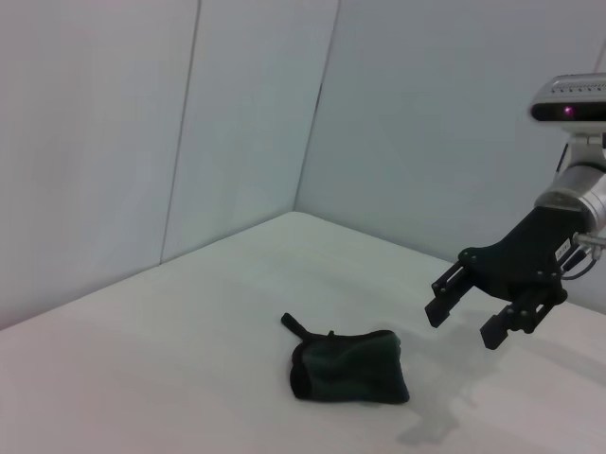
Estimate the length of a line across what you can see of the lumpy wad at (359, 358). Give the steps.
Real size: about 10.2 cm
Endpoints: (292, 357), (399, 360)
Apparent size = sqrt((399 - 292)^2 + (360 - 357)^2) = 107 px
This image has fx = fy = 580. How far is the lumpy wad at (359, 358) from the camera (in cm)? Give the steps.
Distance from the camera = focal length * real size / apparent size = 580 * 10.2 / 107 = 55.3 cm
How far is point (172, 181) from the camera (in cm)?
66.4
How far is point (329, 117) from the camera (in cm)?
97.1
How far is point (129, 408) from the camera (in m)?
0.450
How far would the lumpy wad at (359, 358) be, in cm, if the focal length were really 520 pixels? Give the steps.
Distance from the camera = focal length * real size / apparent size = 520 * 10.2 / 107 = 49.6 cm
